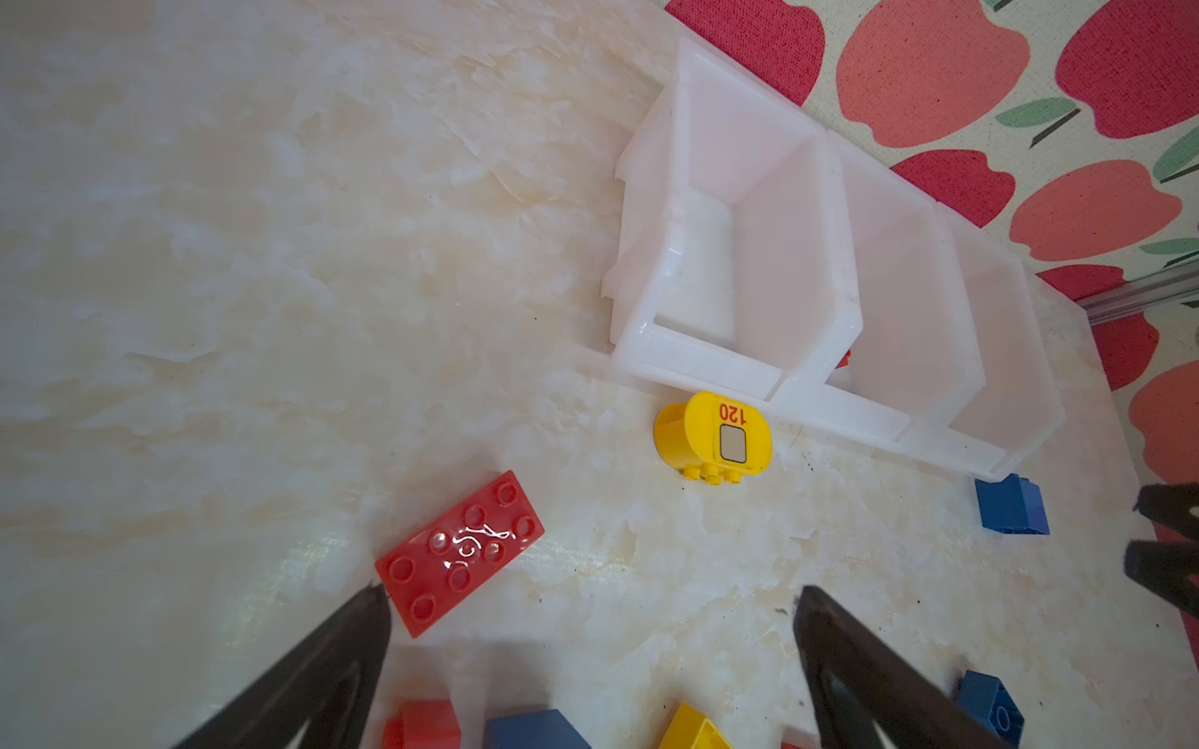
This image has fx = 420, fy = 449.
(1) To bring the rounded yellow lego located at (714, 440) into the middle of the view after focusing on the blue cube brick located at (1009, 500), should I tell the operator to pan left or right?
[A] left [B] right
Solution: [A]
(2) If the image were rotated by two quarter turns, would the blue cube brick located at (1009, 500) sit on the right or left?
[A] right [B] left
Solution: [B]
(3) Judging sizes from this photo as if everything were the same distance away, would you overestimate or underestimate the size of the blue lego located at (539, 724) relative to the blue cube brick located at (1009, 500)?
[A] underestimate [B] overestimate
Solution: [B]
